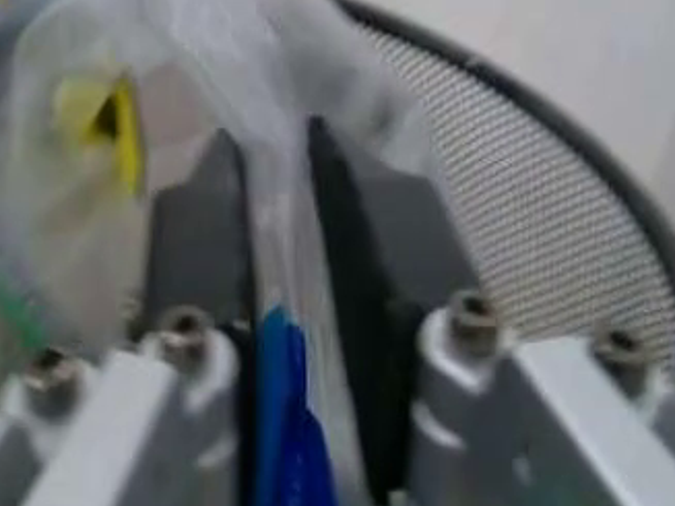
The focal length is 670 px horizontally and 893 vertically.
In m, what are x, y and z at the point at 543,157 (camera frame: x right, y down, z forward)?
(0.083, -0.030, 0.296)

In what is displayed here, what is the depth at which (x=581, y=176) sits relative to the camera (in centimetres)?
28.5

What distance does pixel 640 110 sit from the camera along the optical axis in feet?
1.506

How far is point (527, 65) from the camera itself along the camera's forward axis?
1.690 feet

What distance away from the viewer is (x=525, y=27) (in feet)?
1.681

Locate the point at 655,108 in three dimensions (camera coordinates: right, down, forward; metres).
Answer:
(0.193, -0.069, 0.452)

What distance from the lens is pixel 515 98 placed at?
0.305 metres

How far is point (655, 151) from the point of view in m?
0.455

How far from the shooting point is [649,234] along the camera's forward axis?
0.253 meters

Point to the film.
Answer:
(215, 98)

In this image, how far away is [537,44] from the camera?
50.7 centimetres
